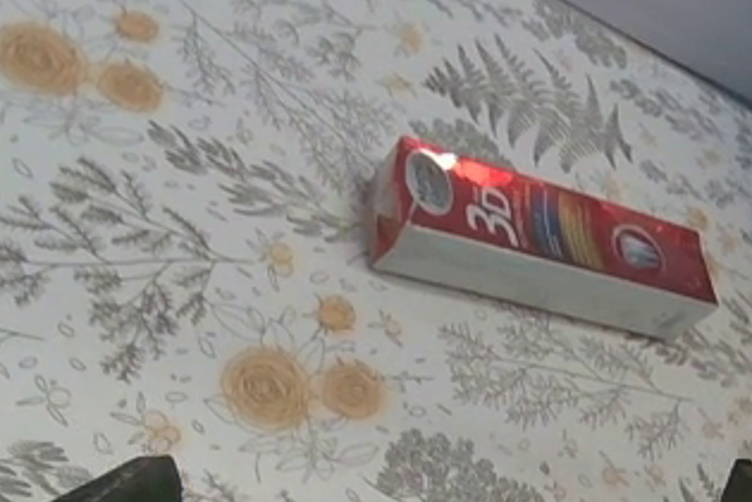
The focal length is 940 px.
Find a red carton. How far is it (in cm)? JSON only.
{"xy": [461, 221], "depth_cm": 45.9}
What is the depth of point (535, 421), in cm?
47.7
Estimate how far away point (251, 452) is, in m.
0.389
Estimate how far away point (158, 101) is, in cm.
44.2
